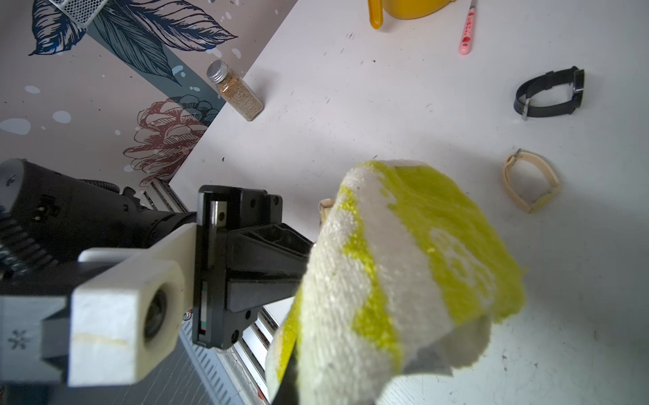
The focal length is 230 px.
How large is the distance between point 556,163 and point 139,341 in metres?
0.403

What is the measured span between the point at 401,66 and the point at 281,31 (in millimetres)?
358

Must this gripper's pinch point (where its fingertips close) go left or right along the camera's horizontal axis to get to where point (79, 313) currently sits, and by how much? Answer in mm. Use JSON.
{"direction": "left", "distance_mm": 75}

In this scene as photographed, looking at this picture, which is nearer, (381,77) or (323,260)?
(323,260)

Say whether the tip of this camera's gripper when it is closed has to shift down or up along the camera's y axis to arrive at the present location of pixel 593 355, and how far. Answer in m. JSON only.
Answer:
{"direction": "down", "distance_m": 0.087}

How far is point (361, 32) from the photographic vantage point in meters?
0.470

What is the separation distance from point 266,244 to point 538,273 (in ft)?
0.964

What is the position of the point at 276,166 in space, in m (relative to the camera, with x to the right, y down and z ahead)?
(-0.090, -0.061, 0.448)

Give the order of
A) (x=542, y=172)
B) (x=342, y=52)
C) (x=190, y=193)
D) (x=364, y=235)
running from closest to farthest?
(x=364, y=235)
(x=542, y=172)
(x=342, y=52)
(x=190, y=193)

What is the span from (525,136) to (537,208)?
0.097 meters

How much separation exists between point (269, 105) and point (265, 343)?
438 millimetres

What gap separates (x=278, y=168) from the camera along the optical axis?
44.3 centimetres

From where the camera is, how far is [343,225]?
79 mm

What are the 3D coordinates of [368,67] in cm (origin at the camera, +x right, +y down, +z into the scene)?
(8.8, -23.5, 43.3)

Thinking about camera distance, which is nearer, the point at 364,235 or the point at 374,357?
the point at 374,357

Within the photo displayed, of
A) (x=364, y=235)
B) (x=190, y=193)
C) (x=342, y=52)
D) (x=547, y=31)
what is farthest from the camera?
(x=190, y=193)

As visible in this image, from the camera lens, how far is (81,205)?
13.9cm

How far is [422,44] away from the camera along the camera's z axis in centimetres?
40.1

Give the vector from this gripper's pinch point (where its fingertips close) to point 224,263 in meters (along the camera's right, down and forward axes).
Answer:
(-0.061, -0.014, 0.046)

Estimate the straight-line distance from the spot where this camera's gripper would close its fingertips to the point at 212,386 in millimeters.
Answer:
382

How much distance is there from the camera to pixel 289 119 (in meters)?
0.473

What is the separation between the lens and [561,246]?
0.247 meters

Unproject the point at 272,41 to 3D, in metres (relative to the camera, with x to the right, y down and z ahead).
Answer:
(-0.130, -0.383, 0.589)

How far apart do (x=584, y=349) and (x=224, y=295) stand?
33.0 cm

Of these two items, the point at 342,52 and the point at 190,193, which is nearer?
the point at 342,52

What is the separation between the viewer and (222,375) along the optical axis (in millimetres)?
353

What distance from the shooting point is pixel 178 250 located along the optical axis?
12.8cm
